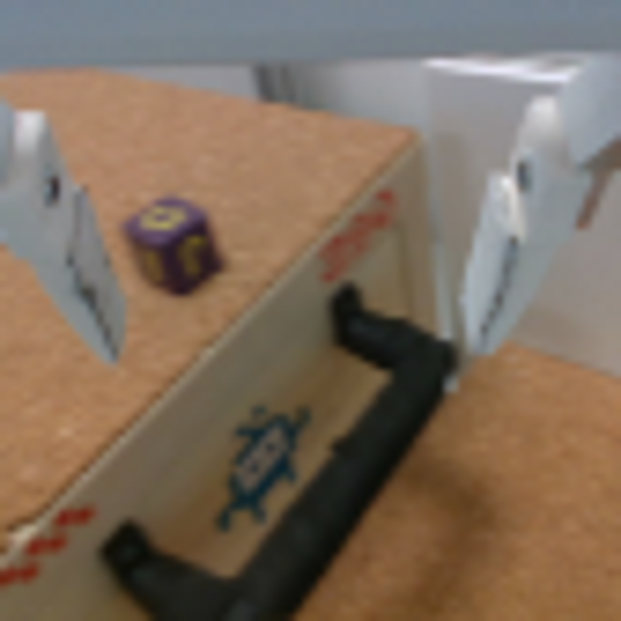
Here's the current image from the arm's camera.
Operator: How big is the depth gap between the spot at pixel (373, 77) and the small dark purple knob @ (173, 240) (metres)? Number only.
Robot: 0.480
Operator: Less than 0.8 m from the camera: is that where the black handle @ (343, 499) is?
Robot: Yes.
Operator: Camera-to-wooden box @ (262, 388) range (metres)? Number only.
Robot: 0.433
Operator: Please tell me the depth of the spot at pixel (188, 410) as seen from the camera. Measure in metres. Number only.
Robot: 0.384
Operator: How far is the spot at pixel (269, 535) from where the picture was taken (metres)? Number only.
Robot: 0.379
